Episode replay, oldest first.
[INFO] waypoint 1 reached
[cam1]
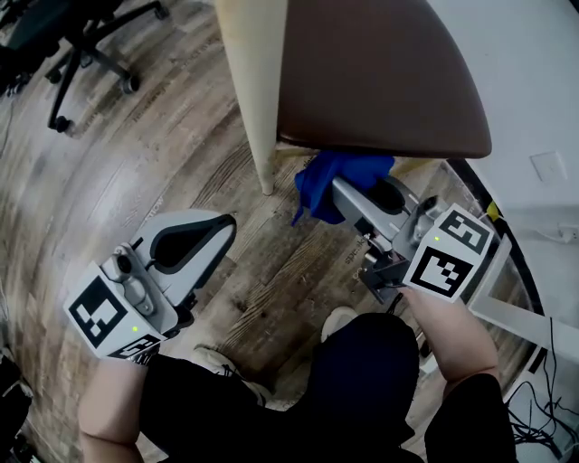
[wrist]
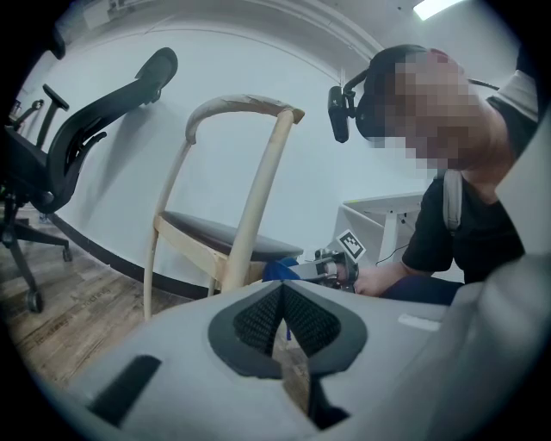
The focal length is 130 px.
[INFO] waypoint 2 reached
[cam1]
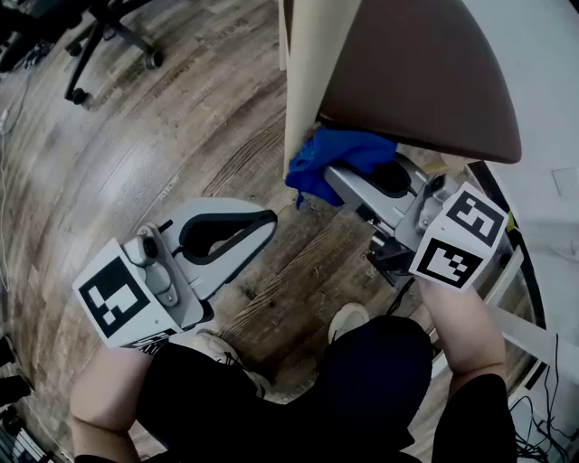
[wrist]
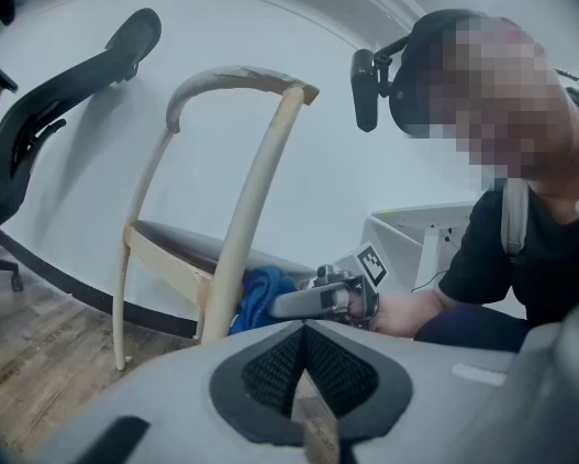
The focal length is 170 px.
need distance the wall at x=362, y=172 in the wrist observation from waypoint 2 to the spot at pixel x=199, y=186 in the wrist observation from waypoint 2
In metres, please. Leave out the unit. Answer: 0.814
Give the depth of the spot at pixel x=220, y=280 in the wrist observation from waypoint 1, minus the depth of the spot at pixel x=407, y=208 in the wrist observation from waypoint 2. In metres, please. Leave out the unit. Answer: -0.442
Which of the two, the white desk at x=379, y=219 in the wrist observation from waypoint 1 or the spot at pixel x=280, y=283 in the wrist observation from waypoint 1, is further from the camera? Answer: white desk at x=379, y=219 in the wrist observation from waypoint 1
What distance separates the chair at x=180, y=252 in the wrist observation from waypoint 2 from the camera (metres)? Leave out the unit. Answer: 0.198
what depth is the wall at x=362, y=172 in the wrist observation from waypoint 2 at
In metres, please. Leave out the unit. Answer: 0.866
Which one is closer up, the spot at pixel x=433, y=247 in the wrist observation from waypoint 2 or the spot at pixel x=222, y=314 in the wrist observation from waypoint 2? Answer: spot at pixel x=222, y=314 in the wrist observation from waypoint 2
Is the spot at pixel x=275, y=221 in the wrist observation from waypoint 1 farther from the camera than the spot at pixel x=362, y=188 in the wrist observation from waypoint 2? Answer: no
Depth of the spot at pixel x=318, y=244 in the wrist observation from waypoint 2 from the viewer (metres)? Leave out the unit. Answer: 0.754
